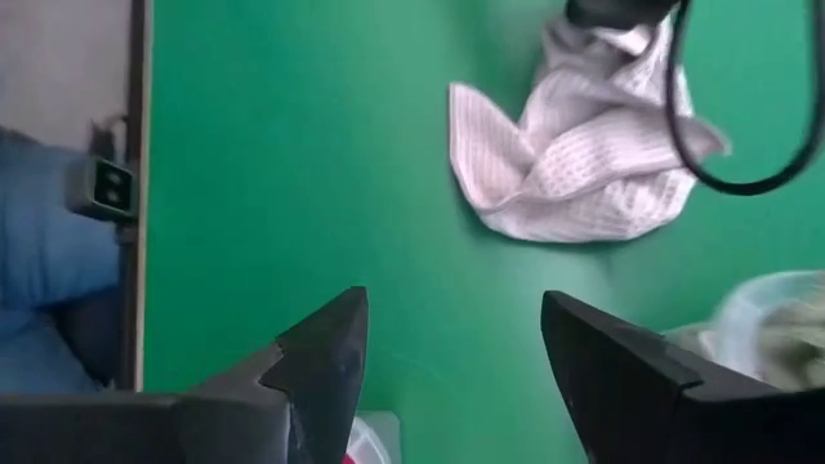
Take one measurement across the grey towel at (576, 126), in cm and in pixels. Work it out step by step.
Actual size: about 19.8 cm
Endpoints: (452, 168), (687, 90)
Size in pixels = sqrt((687 - 452)^2 + (168 - 90)^2) = 248 px
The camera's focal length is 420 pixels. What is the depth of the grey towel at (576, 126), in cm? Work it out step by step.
Depth = focal length * actual size / size in pixels = 420 * 19.8 / 248 = 33.5 cm
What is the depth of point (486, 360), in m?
0.299
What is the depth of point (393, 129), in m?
0.367
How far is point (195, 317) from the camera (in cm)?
34.5
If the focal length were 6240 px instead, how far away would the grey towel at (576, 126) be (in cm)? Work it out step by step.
Depth = focal length * actual size / size in pixels = 6240 * 19.8 / 248 = 498.2 cm
